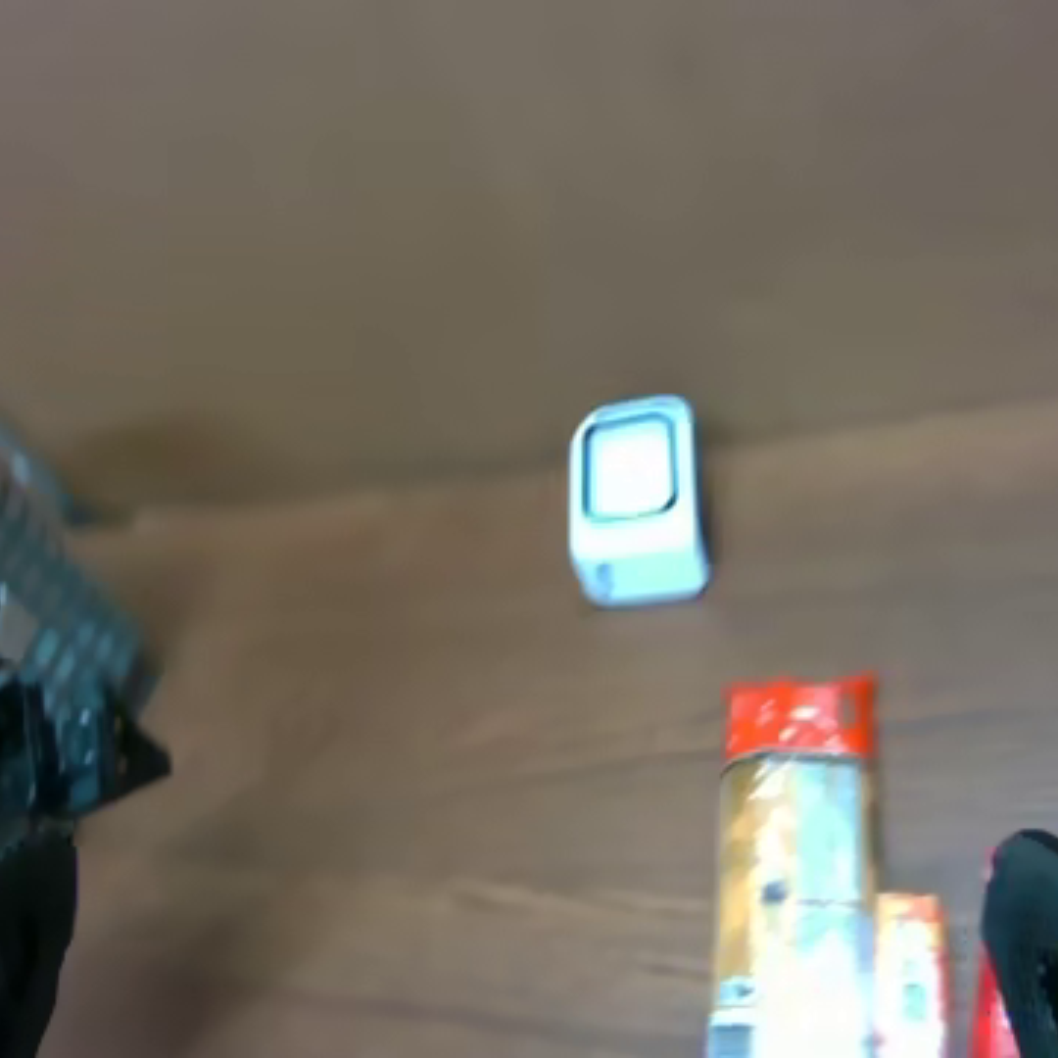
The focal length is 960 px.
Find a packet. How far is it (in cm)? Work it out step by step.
Pixel: (794, 856)
Endpoints: (718, 865), (877, 868)
Span in pixels = sqrt((877 - 718)^2 + (868 - 865)^2) = 159 px
Physical span: about 8.0 cm
Distance = focal length * physical span / span in pixels = 960 * 8.0 / 159 = 48.3 cm
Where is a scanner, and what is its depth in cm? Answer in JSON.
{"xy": [633, 501], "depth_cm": 66.8}
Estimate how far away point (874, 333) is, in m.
0.674
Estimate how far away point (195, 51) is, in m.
0.639
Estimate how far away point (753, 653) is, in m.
0.625
